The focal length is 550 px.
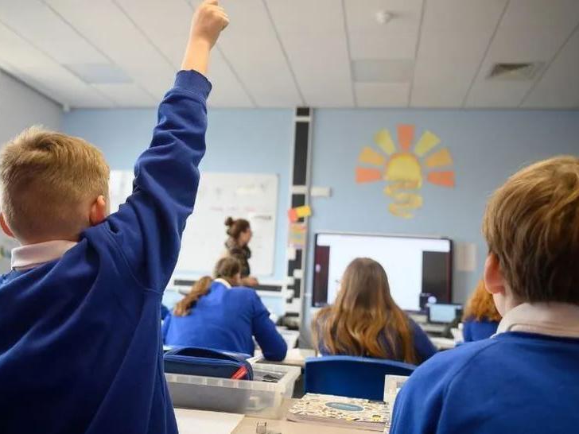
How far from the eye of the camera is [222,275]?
279cm

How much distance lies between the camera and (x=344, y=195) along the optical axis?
17.3 ft

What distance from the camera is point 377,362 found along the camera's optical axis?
1.90 m

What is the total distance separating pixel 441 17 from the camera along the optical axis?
356cm

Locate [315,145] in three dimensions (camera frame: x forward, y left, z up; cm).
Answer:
(536, -25, 70)

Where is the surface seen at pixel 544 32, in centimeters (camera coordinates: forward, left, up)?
(372, -170, 123)

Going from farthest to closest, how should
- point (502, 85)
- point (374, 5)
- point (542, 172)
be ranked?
point (502, 85) > point (374, 5) > point (542, 172)

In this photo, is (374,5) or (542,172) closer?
(542,172)

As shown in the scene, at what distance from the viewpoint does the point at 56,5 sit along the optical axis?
3631 millimetres

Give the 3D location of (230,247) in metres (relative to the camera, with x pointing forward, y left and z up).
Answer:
(3.90, 0.43, -0.22)

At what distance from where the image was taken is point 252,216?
5345mm

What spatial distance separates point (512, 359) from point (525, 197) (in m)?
0.20

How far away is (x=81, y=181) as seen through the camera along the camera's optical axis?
84 cm

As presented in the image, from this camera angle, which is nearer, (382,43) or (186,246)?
(382,43)

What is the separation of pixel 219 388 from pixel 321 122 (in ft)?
14.3

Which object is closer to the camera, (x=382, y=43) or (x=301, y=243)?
(x=382, y=43)

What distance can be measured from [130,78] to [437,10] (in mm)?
2747

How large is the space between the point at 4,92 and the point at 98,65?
1052 mm

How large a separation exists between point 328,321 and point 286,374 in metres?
0.95

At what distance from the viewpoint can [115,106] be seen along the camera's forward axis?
5.72 meters

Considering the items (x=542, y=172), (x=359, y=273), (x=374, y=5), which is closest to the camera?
(x=542, y=172)

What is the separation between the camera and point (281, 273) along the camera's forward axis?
5.26m

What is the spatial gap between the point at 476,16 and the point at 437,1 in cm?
32
